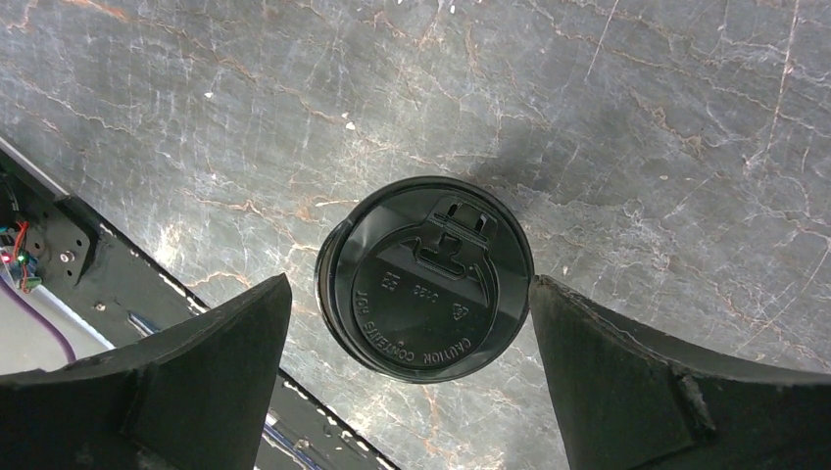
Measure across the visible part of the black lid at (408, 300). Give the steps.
Real span ≈ 8.8 cm
Edge pixels: (352, 356), (503, 206)
Span in pixels = sqrt((503 - 352)^2 + (356 - 206)^2) = 213 px
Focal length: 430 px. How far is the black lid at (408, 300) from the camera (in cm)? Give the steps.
Depth = focal length * real span / span in pixels = 430 * 8.8 / 213 = 17.8 cm
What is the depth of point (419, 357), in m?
0.17
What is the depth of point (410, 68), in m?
0.25
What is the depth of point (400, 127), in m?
0.26
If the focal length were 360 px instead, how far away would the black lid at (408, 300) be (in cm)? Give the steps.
Depth = focal length * real span / span in pixels = 360 * 8.8 / 213 = 14.9 cm
